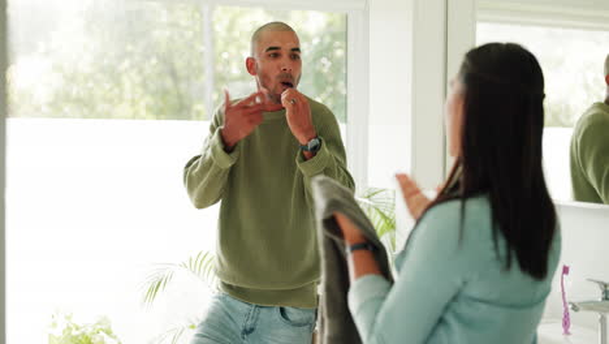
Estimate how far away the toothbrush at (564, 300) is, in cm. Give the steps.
Edges: (565, 264), (565, 335)
Actual size across the view ≈ 22.2 cm
Size in the image = 335 - 264 = 71 px
Focal length ≈ 690 px
Depth = focal length · actual size / size in the image = 690 · 22.2 / 71 = 215.7 cm
